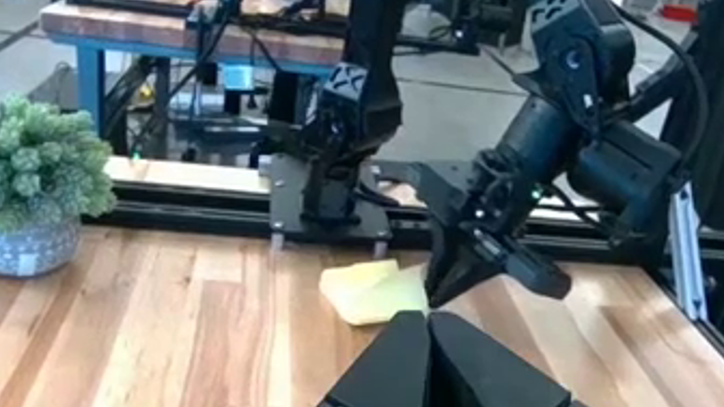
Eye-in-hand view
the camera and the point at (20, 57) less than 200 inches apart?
yes
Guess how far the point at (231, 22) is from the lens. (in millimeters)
The point at (231, 22) sits about 1814 millimeters away.
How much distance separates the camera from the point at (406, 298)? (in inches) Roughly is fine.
27 inches or so.
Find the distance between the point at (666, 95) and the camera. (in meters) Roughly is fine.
Somewhere near 0.71 meters.
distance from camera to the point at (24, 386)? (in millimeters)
The depth is 491 millimeters.
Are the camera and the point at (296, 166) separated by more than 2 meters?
no
